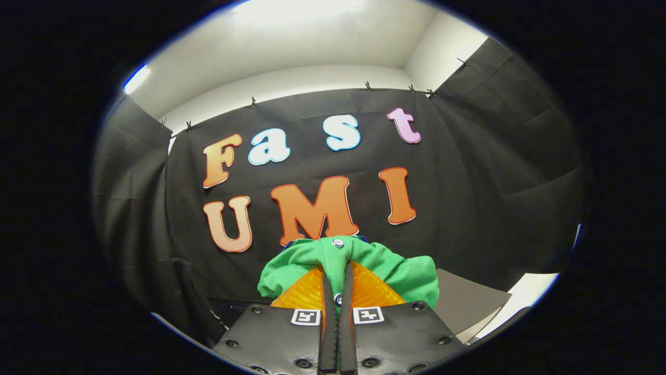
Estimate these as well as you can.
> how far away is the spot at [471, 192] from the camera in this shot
84.6 cm
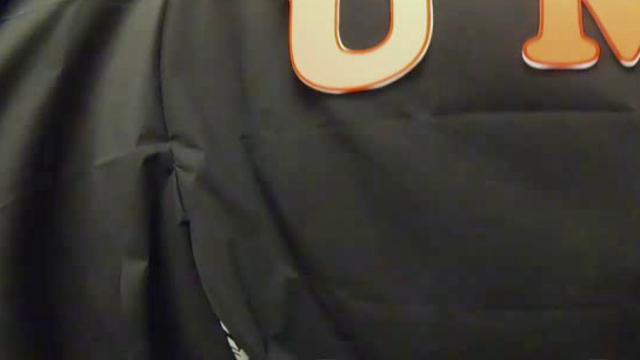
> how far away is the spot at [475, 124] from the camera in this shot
56.7 cm
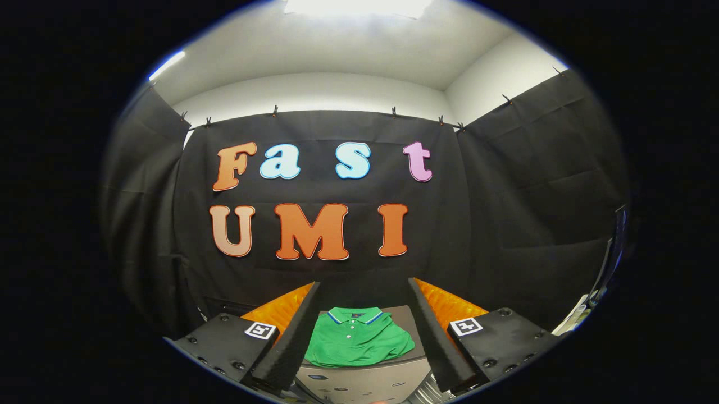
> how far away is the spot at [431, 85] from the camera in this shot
205.6 cm
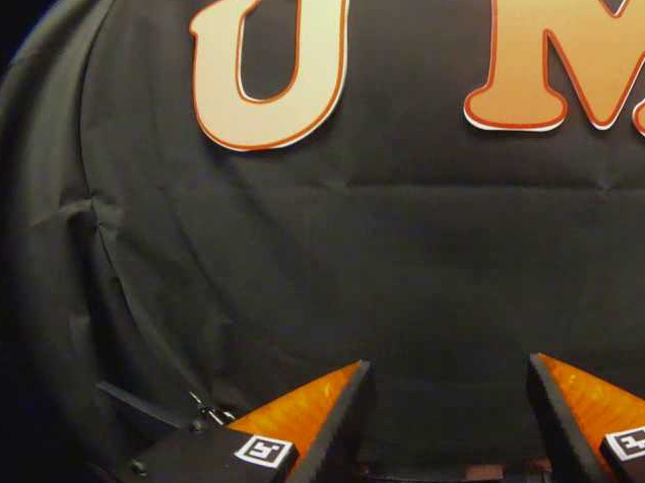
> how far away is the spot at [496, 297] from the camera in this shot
40.8 cm
